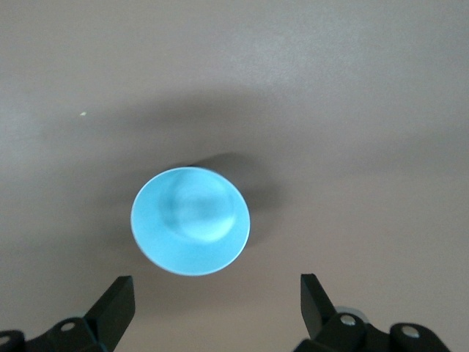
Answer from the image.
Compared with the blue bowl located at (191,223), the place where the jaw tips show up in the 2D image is lower.
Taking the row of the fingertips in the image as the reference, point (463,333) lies below it.
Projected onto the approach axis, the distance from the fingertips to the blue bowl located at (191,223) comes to 170 millimetres.
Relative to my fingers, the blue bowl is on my left.
